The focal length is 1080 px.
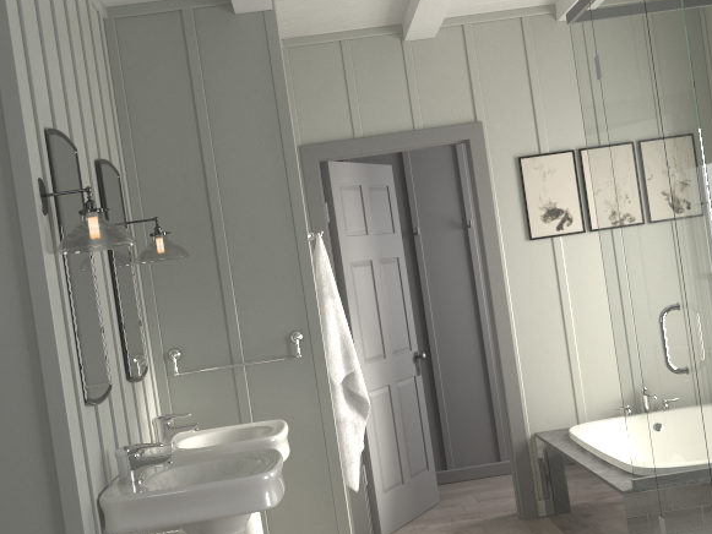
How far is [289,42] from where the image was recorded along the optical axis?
5889mm

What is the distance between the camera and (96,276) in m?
3.74

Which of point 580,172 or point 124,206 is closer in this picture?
point 124,206

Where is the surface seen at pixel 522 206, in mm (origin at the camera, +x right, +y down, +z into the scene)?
(916, -332, 5941)

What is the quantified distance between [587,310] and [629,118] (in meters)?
2.41

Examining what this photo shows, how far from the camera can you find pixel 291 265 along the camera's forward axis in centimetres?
486

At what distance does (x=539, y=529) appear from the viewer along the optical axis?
564 cm

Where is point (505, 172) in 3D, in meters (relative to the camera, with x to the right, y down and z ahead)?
(0.82, -0.52, 5.94)

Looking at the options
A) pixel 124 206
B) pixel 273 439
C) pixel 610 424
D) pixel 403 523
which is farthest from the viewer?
pixel 403 523

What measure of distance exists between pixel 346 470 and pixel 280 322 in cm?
75

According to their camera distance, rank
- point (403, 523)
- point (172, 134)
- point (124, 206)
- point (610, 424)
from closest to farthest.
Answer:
1. point (124, 206)
2. point (172, 134)
3. point (610, 424)
4. point (403, 523)

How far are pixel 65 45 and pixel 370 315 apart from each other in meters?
2.74

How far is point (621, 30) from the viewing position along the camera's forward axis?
11.9 ft

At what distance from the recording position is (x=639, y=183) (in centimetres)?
367

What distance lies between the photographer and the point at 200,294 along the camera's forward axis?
191 inches

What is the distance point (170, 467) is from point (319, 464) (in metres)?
1.26

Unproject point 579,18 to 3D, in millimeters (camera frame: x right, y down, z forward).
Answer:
(849, -942, 4125)

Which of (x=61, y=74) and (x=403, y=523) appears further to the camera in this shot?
(x=403, y=523)

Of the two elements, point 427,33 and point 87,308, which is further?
point 427,33

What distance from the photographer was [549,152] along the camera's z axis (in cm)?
595

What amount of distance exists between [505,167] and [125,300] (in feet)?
8.26

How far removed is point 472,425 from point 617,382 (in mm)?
1497

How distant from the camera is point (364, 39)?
592 cm
